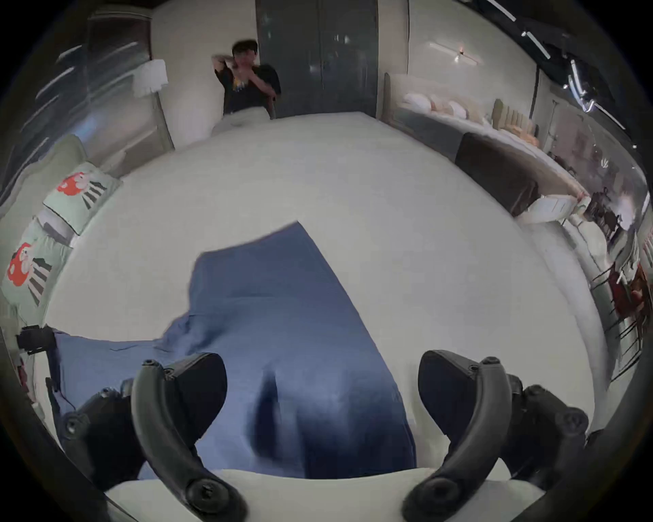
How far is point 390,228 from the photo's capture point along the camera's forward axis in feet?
0.833

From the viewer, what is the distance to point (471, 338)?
15.4cm

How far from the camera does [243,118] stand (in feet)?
3.139

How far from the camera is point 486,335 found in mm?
154

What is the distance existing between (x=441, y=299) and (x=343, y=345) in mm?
118

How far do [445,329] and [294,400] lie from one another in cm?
15.6

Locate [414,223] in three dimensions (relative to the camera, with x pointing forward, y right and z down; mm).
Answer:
(263, 130, -58)

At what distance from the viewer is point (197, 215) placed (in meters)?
0.286

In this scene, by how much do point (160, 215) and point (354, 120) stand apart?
859 millimetres

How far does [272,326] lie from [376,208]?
22.2cm

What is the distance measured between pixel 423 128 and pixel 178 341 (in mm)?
2175

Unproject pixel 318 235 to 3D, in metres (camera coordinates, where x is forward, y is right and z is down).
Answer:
(0.247, -0.010, -0.035)

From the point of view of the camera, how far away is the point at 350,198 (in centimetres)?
29.9

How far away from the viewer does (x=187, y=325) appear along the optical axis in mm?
166

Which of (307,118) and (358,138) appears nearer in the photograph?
(358,138)

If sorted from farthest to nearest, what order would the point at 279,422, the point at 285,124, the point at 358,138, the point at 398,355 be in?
the point at 285,124 → the point at 358,138 → the point at 398,355 → the point at 279,422

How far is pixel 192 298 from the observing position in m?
0.186

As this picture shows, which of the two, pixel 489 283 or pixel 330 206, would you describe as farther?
pixel 330 206

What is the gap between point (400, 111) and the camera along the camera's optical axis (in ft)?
5.519

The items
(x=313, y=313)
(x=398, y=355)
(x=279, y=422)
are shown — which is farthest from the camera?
(x=313, y=313)

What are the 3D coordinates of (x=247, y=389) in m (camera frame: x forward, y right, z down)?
(0.133, -0.068, 0.109)

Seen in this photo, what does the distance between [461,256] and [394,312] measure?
13.8 centimetres

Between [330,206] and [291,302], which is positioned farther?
[330,206]
